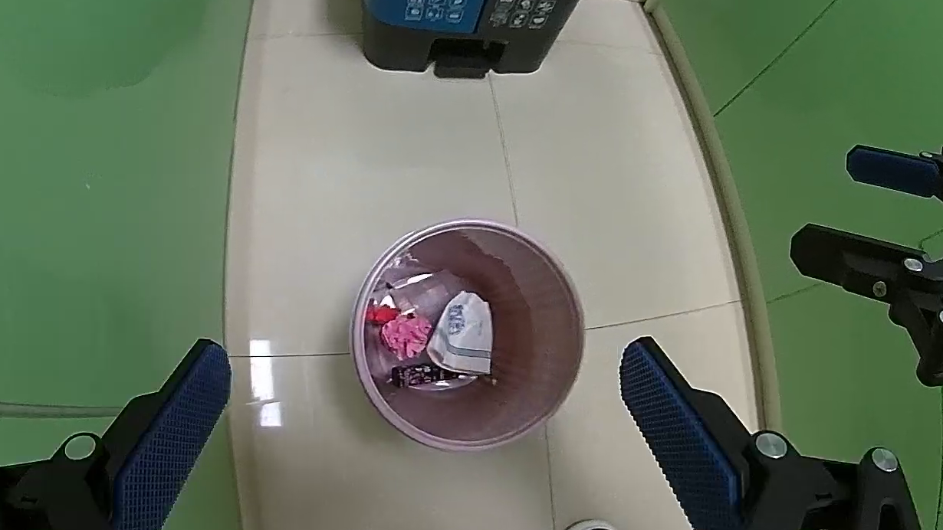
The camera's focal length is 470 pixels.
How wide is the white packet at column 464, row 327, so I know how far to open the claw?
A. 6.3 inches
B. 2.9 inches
B.
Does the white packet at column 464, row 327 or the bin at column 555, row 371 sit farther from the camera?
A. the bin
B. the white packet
B.
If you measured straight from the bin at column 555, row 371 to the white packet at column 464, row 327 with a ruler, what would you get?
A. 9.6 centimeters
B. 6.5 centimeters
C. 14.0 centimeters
C.
